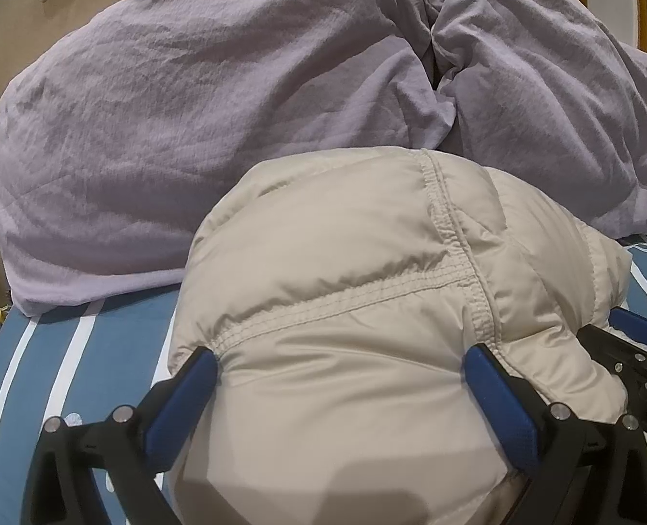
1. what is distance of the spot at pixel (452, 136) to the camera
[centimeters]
26 cm
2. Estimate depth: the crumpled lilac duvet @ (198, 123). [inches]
8 in
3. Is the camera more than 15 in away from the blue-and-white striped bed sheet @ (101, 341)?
no
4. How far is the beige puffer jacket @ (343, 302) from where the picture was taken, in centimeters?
11 cm
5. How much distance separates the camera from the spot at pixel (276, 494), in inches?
3 in
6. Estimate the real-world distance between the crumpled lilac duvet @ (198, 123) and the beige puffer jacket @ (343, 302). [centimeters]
19 cm
